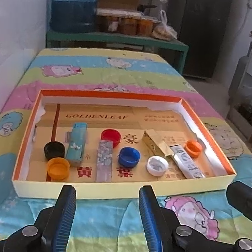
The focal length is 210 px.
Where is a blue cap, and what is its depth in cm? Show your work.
Pixel: (129, 157)
Opposite edges: (118, 154), (138, 162)
Apparent size = √((138 - 118)² + (162 - 154)²) = 22 px
Real size ≈ 3.1 cm
Depth = focal length × real size / apparent size = 210 × 3.1 / 22 = 29.6 cm
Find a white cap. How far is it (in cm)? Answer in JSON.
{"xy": [158, 165], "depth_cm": 30.2}
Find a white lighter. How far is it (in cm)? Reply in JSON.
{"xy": [188, 164], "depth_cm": 29.7}
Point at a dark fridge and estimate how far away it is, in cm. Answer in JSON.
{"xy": [204, 12], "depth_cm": 173.8}
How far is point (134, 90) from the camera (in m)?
0.501
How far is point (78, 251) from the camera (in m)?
0.192
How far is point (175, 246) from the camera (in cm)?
7.3
